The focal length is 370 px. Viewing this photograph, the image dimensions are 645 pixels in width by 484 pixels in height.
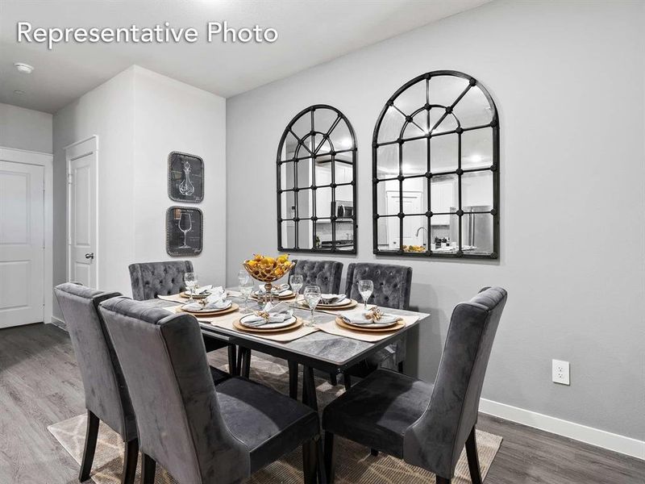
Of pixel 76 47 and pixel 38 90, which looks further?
pixel 38 90

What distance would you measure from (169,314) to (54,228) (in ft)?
15.3

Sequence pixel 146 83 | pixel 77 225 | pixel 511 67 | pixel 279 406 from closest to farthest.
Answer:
pixel 279 406, pixel 511 67, pixel 146 83, pixel 77 225

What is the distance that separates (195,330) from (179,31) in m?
2.58

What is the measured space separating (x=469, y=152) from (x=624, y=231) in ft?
3.11

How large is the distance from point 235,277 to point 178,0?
2.47m

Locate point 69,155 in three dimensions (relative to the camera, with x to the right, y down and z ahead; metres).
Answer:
(-2.87, -0.98, 4.20)

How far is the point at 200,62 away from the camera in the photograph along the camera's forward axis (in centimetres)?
322

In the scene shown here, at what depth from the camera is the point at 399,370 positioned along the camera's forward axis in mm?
2291

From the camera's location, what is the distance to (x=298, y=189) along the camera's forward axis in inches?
132

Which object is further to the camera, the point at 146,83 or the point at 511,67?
the point at 146,83

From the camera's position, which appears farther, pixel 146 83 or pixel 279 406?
pixel 146 83

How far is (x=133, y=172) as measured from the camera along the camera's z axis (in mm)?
3258

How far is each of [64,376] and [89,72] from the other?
2.67m

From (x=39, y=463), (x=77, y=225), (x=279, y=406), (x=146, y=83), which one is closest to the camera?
(x=279, y=406)

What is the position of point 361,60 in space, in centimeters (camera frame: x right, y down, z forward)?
(31, -145, 295)

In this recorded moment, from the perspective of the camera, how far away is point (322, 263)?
2863 millimetres

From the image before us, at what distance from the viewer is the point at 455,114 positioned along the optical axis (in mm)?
2465

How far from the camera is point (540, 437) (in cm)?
209

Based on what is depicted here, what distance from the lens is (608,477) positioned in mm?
1744

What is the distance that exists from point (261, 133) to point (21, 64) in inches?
83.5

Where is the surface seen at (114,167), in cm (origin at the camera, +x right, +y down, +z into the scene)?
(-196, -70, 348)

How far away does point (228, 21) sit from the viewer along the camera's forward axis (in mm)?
2629
